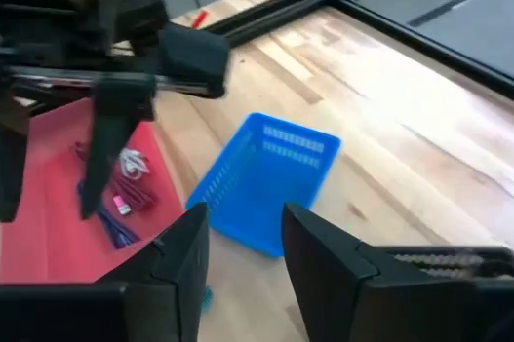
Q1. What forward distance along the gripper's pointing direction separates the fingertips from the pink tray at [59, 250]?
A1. 224 millimeters

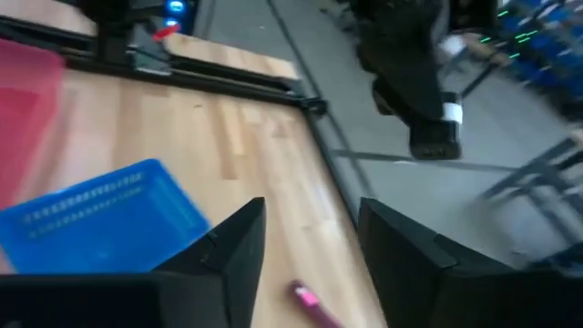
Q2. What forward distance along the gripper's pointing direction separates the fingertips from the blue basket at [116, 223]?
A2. 195 millimeters

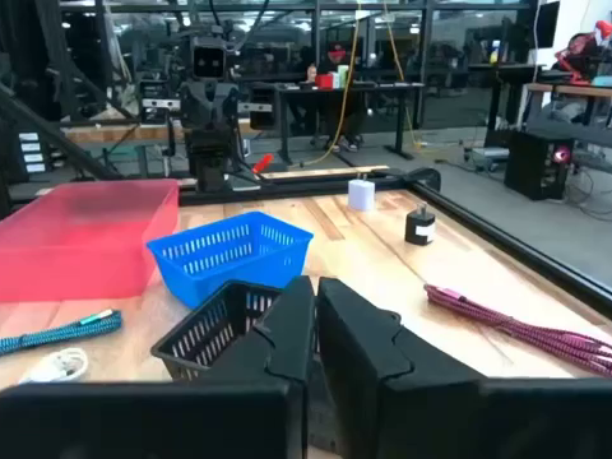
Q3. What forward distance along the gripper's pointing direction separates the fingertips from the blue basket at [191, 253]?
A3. 347 millimeters

